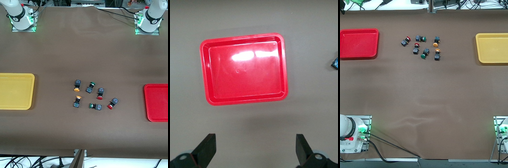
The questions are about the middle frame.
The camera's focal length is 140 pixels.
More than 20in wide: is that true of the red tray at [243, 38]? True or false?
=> False
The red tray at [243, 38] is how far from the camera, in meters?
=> 0.514m
